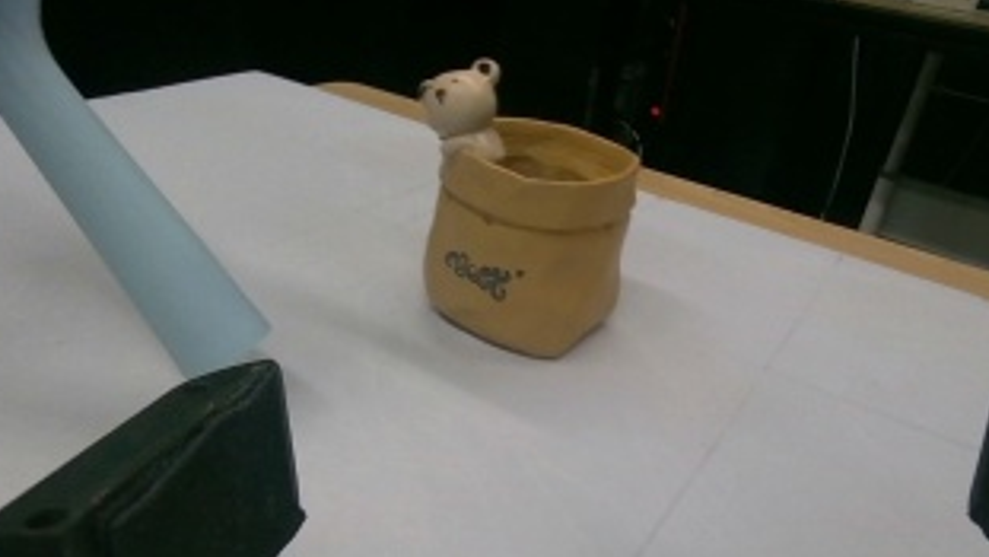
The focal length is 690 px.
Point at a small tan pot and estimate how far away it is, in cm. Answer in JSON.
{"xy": [532, 208], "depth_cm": 25.0}
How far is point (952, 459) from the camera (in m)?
0.261
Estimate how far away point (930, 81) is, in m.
1.415
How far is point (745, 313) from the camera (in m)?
0.339
